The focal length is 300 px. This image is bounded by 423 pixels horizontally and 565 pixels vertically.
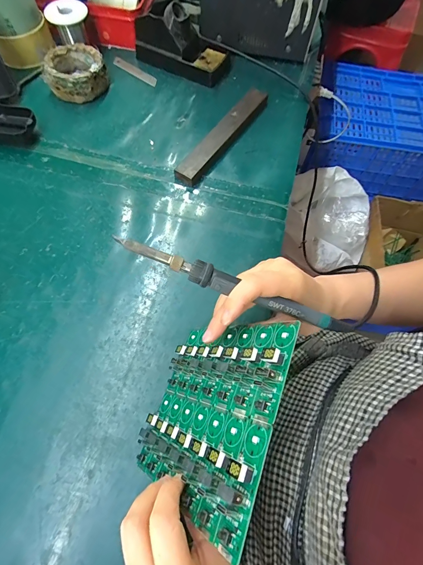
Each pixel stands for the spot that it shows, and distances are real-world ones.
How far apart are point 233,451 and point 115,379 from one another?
0.519ft

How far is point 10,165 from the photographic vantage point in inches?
15.92

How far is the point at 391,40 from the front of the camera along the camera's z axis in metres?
1.07

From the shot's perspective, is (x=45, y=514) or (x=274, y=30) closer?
(x=45, y=514)

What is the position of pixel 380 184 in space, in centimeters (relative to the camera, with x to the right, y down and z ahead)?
(58.7, -33.9, 102.8)

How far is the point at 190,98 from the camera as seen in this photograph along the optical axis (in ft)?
1.55

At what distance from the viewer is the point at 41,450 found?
27.2cm

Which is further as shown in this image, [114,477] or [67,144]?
[67,144]

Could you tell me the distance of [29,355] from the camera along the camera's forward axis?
1.012ft

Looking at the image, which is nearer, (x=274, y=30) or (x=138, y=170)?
(x=138, y=170)

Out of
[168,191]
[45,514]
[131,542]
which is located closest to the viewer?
[131,542]

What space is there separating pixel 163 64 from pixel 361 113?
0.75 metres

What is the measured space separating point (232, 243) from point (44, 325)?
9.16 inches

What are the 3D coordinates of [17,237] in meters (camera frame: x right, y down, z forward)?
(-0.238, -0.055, 0.362)

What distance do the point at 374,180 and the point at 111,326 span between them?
104.2cm

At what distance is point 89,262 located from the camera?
35.5 centimetres

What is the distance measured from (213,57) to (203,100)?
0.251 feet

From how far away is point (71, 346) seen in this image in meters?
0.31

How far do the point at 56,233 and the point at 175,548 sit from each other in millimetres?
338

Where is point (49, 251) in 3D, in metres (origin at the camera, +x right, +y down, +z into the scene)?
(-0.196, -0.038, 0.358)

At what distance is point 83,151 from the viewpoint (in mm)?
424

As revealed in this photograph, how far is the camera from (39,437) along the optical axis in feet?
0.91

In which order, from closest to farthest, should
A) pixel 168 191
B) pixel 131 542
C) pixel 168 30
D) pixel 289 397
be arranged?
1. pixel 131 542
2. pixel 289 397
3. pixel 168 191
4. pixel 168 30
